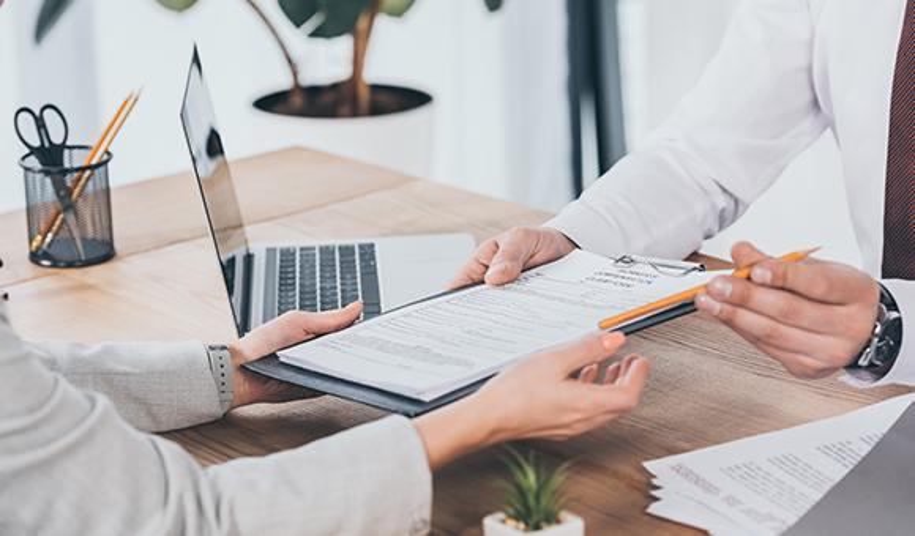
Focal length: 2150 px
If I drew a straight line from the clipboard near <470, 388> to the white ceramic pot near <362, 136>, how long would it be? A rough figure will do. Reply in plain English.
Straight-line distance, the clipboard near <470, 388> to the white ceramic pot near <362, 136>: 4 feet.
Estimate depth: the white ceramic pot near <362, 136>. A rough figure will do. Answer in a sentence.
As far as I can tell, the white ceramic pot near <362, 136> is 9 feet from the camera.
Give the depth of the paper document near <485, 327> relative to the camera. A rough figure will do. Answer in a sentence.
The paper document near <485, 327> appears at a camera distance of 5 feet.
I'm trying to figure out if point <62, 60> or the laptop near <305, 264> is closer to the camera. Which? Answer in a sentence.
The nearer to the camera, of point <62, 60> and the laptop near <305, 264>, is the laptop near <305, 264>.
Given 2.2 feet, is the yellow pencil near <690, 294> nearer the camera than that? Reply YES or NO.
NO
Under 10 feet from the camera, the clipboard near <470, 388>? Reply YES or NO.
YES
